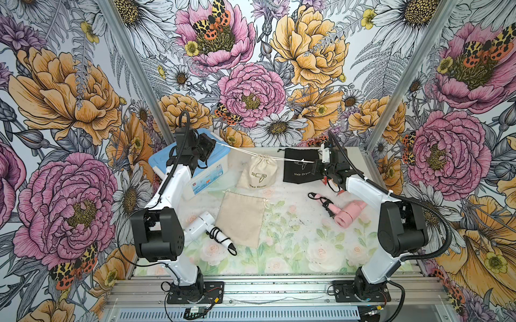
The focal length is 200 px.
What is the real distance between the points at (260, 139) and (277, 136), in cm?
10.5
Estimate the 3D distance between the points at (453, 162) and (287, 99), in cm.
71.9
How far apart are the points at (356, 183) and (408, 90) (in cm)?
63.5
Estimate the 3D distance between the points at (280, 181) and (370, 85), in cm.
64.0
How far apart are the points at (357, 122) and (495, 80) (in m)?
0.57
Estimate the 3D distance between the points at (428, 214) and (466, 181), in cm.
21.8
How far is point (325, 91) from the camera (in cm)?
100.7
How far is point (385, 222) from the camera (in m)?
0.50
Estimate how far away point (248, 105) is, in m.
1.07
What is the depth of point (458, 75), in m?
0.70
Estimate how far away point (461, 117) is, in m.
0.70
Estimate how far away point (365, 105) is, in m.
1.07
